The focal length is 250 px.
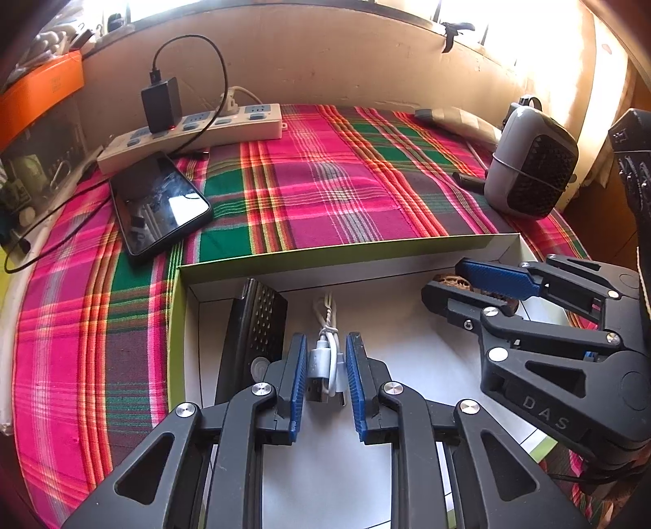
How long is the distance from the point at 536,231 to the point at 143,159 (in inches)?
19.11

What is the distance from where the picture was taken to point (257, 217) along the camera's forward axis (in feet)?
0.595

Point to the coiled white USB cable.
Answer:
(326,362)

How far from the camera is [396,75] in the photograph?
13.81 inches

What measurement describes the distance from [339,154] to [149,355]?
10.04 inches

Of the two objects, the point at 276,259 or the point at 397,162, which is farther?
the point at 397,162

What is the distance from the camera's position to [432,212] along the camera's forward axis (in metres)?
0.212

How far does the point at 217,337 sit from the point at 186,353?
0.025 meters

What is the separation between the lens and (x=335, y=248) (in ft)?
0.412

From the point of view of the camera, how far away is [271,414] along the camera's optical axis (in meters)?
0.071

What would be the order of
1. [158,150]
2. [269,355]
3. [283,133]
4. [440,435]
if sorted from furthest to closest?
1. [283,133]
2. [158,150]
3. [269,355]
4. [440,435]

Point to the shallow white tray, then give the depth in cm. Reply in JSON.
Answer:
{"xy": [407, 248], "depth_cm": 13.9}

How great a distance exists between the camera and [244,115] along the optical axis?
249 mm

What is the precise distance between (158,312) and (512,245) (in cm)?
26.6

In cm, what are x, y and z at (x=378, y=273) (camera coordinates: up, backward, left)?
(0.2, -15.2, -3.2)

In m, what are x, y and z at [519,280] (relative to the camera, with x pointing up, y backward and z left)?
(-0.002, -0.113, -0.112)

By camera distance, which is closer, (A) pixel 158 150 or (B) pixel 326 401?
(B) pixel 326 401

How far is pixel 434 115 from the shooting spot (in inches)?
13.46

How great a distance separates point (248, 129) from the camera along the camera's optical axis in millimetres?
242
